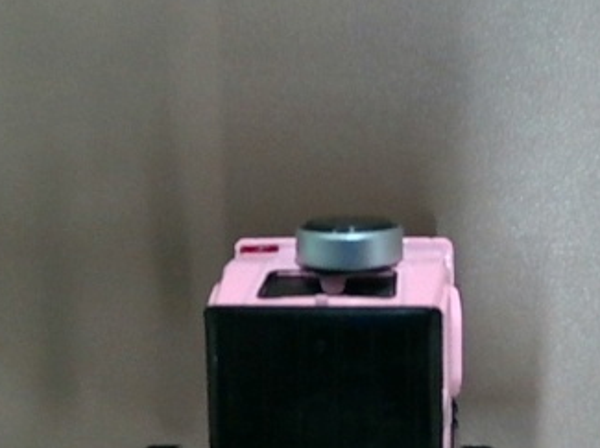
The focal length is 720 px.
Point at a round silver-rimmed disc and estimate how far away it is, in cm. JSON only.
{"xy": [331, 244], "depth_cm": 13.3}
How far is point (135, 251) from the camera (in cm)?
17.4
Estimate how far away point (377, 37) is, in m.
0.16
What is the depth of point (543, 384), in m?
0.17
